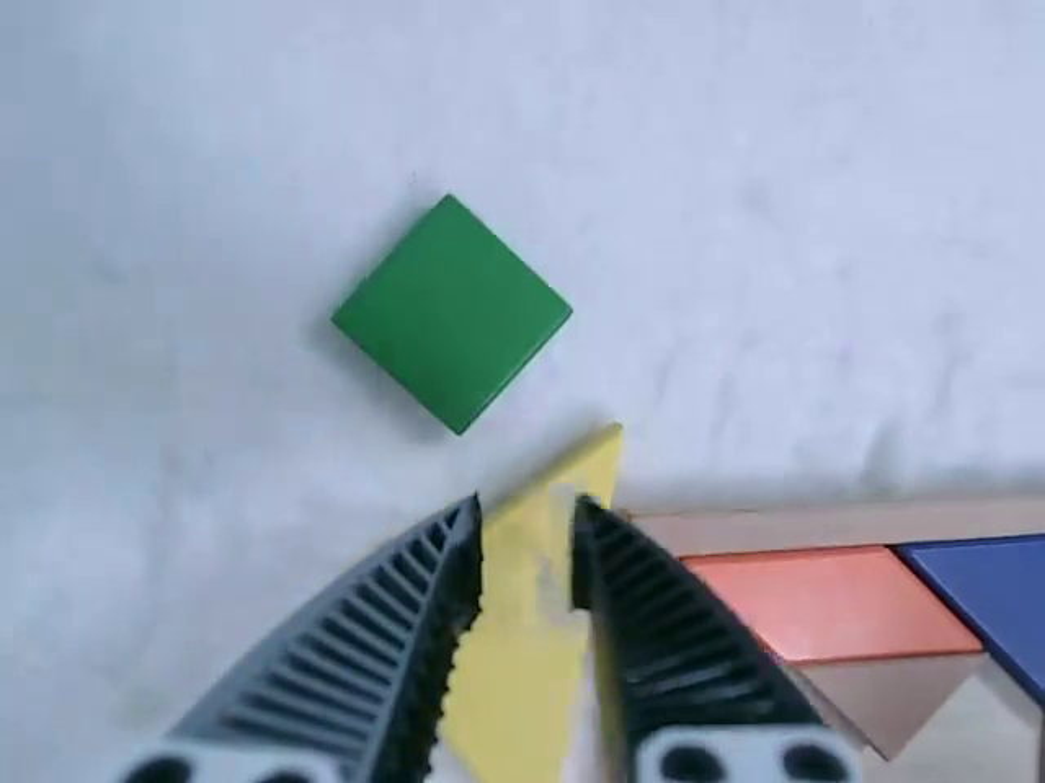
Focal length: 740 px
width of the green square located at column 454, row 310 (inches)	1.4
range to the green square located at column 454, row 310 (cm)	14.6
